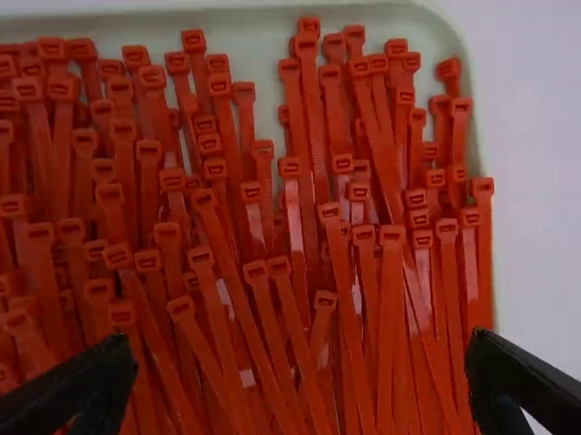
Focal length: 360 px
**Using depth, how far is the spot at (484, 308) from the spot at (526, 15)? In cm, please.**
14.6 centimeters

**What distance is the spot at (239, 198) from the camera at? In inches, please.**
5.6 inches

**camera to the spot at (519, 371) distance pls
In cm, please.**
7.1 centimeters

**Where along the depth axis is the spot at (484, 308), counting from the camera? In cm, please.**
15.8 centimeters

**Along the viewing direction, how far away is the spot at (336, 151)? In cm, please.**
14.9 centimeters

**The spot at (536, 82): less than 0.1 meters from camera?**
nope

